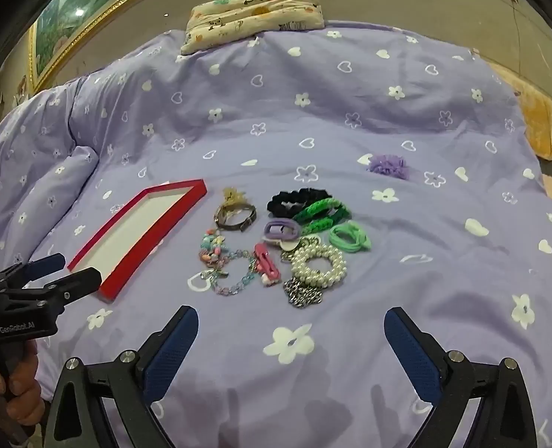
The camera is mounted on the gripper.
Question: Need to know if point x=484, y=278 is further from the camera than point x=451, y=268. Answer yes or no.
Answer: no

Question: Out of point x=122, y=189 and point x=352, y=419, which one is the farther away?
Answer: point x=122, y=189

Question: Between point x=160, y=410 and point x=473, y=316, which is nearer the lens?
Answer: point x=160, y=410

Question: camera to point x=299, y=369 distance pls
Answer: about 6.2 in

